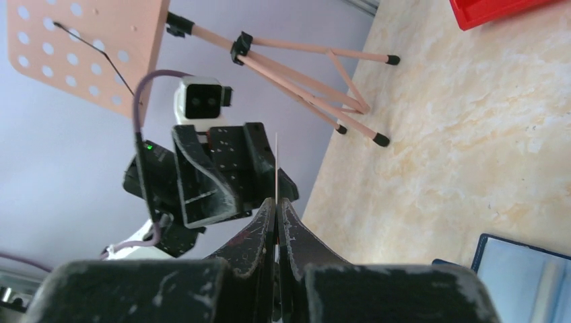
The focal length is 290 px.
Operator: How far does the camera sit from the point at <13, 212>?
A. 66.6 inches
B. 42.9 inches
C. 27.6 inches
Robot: C
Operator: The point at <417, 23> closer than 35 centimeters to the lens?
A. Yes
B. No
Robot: B
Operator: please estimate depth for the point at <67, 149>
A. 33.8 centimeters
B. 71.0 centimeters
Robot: B
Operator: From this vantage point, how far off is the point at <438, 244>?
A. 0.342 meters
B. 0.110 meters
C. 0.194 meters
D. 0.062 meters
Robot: A
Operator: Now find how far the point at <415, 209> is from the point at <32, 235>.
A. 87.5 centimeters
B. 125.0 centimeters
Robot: A
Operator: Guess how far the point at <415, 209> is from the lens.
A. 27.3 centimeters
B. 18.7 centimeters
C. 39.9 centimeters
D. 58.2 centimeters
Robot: C
